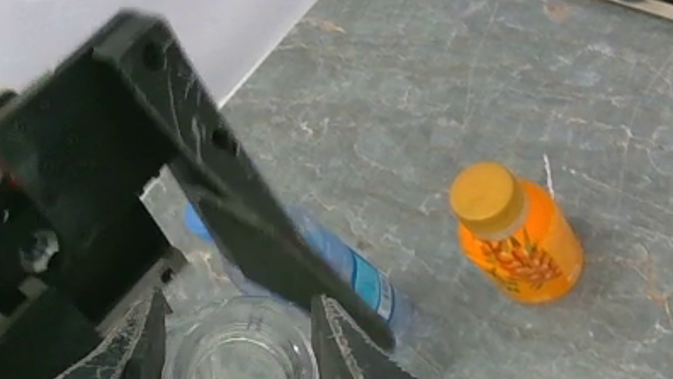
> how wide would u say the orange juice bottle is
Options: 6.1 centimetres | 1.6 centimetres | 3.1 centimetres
6.1 centimetres
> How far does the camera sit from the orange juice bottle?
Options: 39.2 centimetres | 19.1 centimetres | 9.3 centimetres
39.2 centimetres
